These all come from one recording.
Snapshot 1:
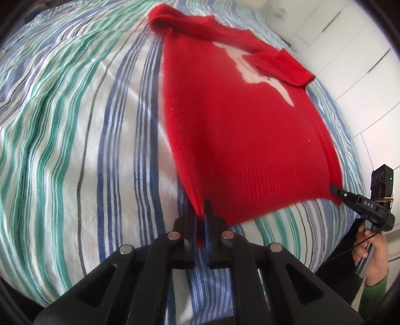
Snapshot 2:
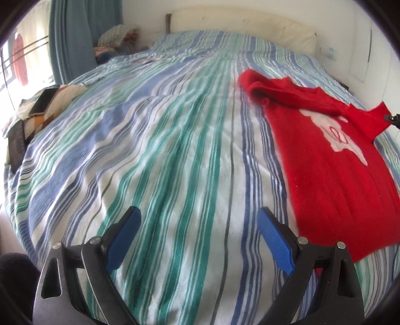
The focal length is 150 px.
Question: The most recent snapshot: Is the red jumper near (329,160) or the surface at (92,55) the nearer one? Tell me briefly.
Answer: the red jumper near (329,160)

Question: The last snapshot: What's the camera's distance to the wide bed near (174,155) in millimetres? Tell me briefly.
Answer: It's roughly 166mm from the lens.

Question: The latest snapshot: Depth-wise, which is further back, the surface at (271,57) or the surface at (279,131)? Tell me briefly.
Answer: It's the surface at (271,57).

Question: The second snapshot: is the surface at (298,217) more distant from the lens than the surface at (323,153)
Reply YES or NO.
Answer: NO

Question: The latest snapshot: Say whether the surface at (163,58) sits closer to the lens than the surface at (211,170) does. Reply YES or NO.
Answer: NO

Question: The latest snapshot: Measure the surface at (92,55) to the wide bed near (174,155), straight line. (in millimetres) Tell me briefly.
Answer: Close to 1930mm.

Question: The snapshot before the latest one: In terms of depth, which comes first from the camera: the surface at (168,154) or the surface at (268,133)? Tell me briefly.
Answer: the surface at (168,154)

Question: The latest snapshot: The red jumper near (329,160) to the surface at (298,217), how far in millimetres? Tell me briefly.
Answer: Approximately 123mm.

